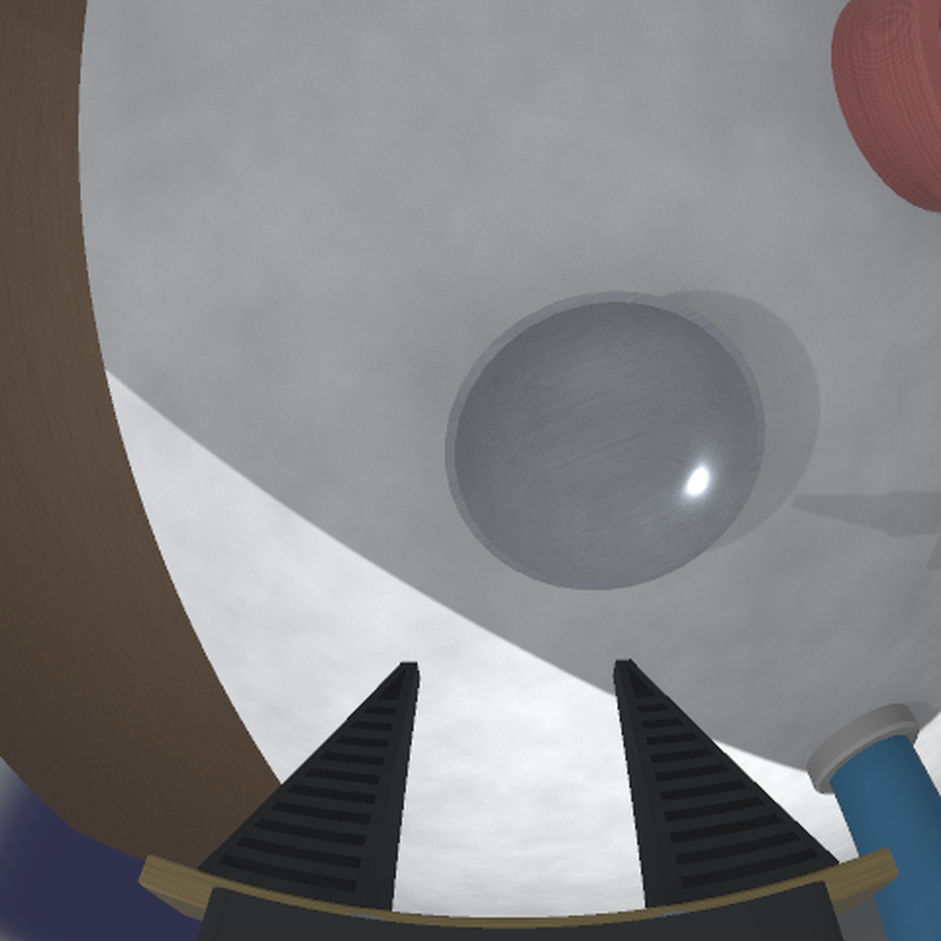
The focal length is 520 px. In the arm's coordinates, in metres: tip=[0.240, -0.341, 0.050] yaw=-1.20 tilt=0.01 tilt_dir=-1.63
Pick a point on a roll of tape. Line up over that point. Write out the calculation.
Roll of tape: at (924, 118)
Where the gripper would land: (513, 482)
Error right in the picture ≈ 0.116 m
Error up in the picture ≈ 0.131 m
Picture right, in the arm's axes = (cos(yaw), sin(yaw)) = (cos(-1.20), sin(-1.20)) = (0.362, -0.932)
Picture up, in the arm's axes = (-sin(yaw), cos(yaw)) = (0.932, 0.362)
Move = error right * picture right + error up * picture up = 0.116 * (0.362, -0.932) + 0.131 * (0.932, 0.362) = (0.164, -0.061) m
Goal = tip + move = (0.240, -0.341) + (0.164, -0.061) = (0.404, -0.402) m
Length of the move = sqrt(0.164^2 + (-0.061)^2) = 0.175 m
Lined up to begin with (within 0.02 m)? 0.175 >= 0.02, so no
